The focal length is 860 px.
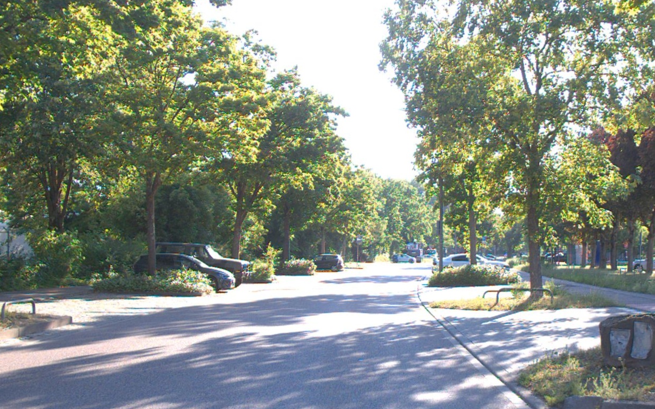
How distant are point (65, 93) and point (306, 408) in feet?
79.4

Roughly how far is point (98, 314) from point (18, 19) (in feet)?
26.0

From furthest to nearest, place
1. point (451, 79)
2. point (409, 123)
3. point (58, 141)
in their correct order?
point (409, 123), point (58, 141), point (451, 79)

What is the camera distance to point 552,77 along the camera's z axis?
2190 cm

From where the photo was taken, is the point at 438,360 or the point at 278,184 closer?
the point at 438,360

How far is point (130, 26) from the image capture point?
16427 millimetres

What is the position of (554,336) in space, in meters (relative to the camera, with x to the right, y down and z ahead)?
(3.89, 2.15, 14.52)

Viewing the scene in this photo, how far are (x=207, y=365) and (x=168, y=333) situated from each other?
471cm

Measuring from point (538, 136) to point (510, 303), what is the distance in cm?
477

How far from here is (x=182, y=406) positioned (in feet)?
26.8

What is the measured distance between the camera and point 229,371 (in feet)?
34.9

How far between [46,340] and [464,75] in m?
13.9

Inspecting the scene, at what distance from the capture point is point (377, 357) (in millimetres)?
11943

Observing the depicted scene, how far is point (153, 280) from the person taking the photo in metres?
32.3

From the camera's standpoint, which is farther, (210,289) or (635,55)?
(210,289)

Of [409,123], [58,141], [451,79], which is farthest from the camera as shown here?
[409,123]

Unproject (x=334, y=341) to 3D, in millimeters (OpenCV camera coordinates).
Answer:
(118, 2183, 14363)

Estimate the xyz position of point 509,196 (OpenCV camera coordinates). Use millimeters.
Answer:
(5124, -220, 24094)

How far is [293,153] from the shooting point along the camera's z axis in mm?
45661

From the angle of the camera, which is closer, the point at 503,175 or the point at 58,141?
the point at 503,175

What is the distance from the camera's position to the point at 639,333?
9.87m

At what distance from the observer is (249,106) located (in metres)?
29.9

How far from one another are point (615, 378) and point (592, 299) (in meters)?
14.9
